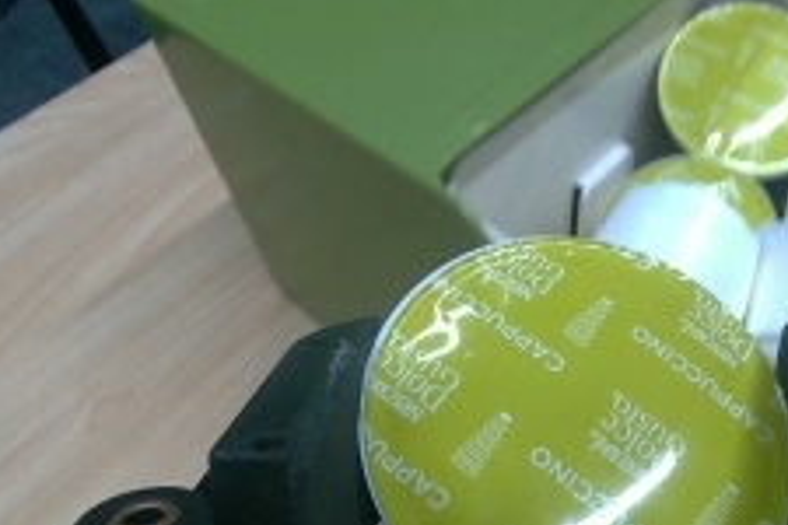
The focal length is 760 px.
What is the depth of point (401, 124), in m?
0.16
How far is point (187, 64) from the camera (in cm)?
20.8
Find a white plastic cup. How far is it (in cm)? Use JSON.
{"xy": [670, 218], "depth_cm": 18.2}
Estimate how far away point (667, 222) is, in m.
0.18
